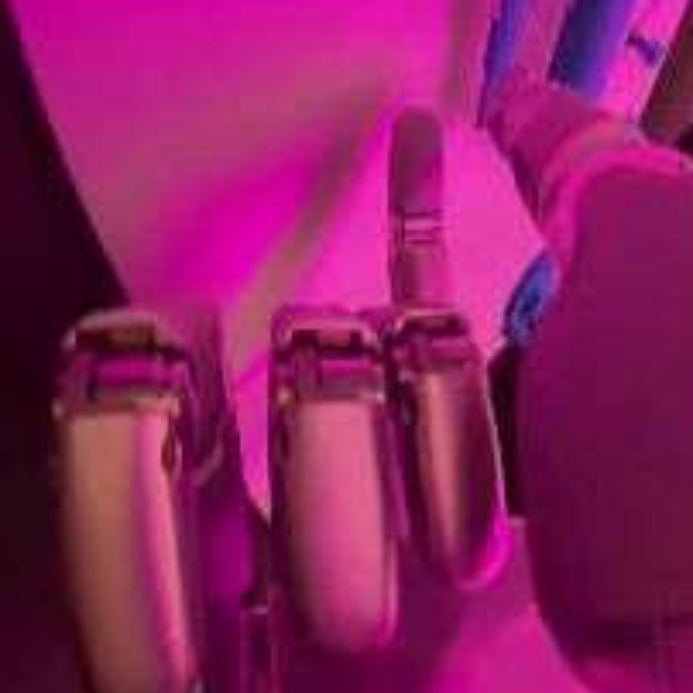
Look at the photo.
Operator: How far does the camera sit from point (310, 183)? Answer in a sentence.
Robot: I'd estimate 13.1 centimeters.
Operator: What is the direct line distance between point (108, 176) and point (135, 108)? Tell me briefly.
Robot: ~1.3 centimeters
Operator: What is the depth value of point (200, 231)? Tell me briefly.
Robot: Roughly 11.6 centimeters from the viewpoint.
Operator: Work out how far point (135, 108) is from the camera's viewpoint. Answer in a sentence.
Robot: I'd estimate 8.7 centimeters.
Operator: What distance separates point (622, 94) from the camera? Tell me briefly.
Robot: Maybe 23.8 centimeters.
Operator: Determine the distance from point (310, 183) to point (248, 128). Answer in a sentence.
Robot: I get 2.8 centimeters.
